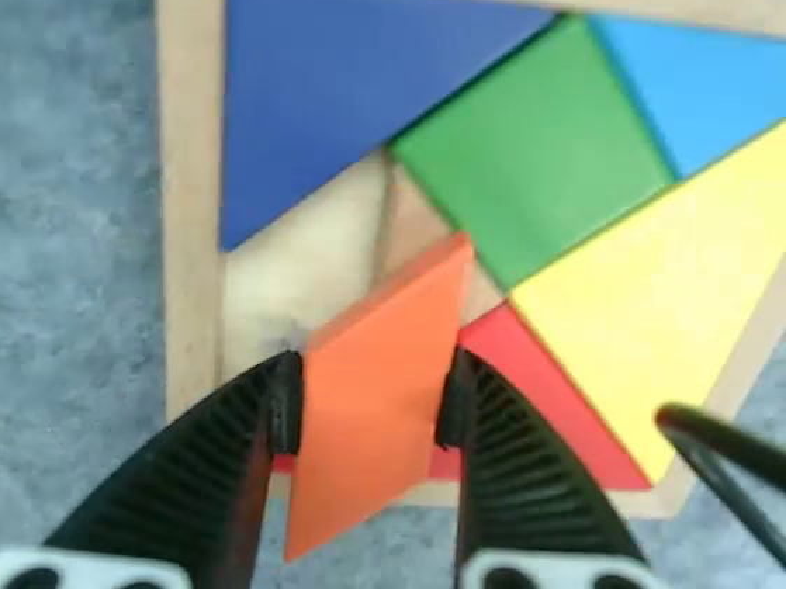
Not the length, the width: how wide is the green square? Tell me briefly.
The green square: about 34 mm.
What's farther from the viewpoint: the yellow triangle located at [643, 311] or the blue triangle located at [706, 86]? Answer in a sentence.
The yellow triangle is deeper.
Find the depth of the green square. Tell me briefly.
Estimated at 104 mm.
